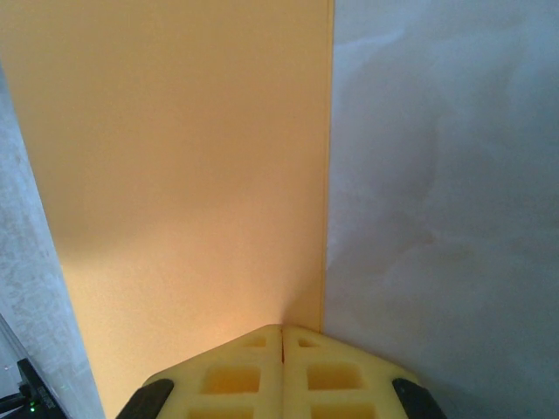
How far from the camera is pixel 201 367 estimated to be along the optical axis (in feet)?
0.223

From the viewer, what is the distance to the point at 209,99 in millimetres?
82

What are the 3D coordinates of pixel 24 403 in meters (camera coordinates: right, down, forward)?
(-0.296, 0.221, 0.396)

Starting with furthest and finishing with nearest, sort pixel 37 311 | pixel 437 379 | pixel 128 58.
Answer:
pixel 37 311
pixel 128 58
pixel 437 379

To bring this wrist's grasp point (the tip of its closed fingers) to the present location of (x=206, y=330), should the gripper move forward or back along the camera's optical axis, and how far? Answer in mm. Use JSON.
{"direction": "forward", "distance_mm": 18}

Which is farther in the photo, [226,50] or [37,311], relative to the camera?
[37,311]

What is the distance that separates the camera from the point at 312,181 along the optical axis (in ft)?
0.241

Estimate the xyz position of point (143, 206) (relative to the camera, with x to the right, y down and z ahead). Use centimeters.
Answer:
(-4.4, -0.2, 11.1)

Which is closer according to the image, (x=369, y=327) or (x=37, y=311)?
(x=369, y=327)

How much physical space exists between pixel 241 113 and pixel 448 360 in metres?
0.066

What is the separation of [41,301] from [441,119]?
0.348 m

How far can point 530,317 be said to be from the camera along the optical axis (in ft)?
0.176

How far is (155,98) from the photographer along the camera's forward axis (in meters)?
0.093

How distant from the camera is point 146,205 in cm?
11.0

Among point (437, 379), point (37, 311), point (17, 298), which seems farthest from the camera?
point (17, 298)

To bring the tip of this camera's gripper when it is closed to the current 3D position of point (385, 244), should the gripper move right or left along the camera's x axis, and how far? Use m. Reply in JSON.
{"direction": "right", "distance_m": 0.020}

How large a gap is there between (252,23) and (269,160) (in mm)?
29

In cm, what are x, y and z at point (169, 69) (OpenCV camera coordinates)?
(-2.8, -3.7, 8.7)

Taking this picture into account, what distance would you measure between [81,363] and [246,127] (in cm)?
26.4

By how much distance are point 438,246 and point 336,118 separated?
3.0cm

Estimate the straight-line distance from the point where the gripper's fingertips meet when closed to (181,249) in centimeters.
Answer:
4.1

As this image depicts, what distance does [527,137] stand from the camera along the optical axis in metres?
0.048

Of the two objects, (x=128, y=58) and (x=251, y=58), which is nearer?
(x=251, y=58)

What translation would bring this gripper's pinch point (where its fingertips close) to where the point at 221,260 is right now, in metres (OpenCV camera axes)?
(-0.017, -0.022, 0.003)

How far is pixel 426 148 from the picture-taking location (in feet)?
0.188

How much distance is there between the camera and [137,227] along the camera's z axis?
4.59 inches
